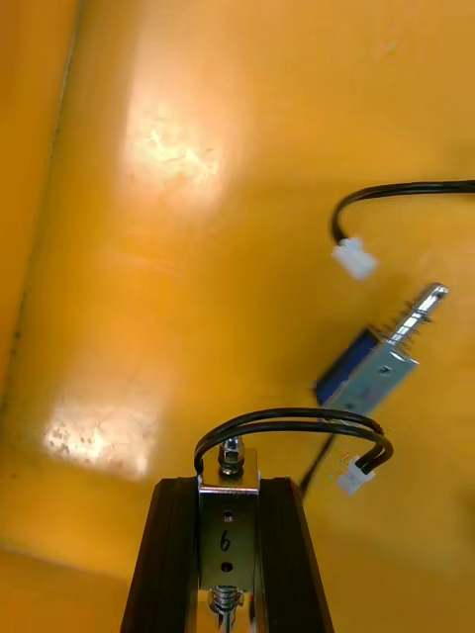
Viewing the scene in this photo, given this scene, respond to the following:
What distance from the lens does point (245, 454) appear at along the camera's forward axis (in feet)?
0.355

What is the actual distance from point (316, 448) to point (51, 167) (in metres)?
0.130

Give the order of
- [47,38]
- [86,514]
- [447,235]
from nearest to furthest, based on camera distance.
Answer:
[47,38], [447,235], [86,514]

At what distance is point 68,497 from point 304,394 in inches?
3.94

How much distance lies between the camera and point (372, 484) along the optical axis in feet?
0.481

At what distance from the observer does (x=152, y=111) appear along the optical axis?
0.113 m

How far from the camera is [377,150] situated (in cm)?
11.5

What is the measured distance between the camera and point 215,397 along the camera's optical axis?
0.137 meters

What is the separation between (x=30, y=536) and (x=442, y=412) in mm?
167

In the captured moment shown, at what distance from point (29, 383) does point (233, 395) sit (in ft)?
0.238

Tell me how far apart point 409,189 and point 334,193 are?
22mm

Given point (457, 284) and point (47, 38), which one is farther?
point (457, 284)

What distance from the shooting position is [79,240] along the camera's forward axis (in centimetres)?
12.3

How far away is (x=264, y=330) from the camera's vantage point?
0.427ft

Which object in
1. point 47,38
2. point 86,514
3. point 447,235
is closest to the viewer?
point 47,38

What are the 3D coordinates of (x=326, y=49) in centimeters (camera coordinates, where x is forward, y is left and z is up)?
(10.8, -2.7, 7.2)

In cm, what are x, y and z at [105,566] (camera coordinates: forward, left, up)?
(16.0, 5.1, -10.8)

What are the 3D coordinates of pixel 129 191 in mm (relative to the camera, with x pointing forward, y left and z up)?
(119, 30, 35)

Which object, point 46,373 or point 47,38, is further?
point 46,373

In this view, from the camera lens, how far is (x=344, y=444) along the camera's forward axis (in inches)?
5.59

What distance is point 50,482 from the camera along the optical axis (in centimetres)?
14.9

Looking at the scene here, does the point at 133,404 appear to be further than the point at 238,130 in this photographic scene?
Yes

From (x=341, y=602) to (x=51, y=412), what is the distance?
5.67 inches
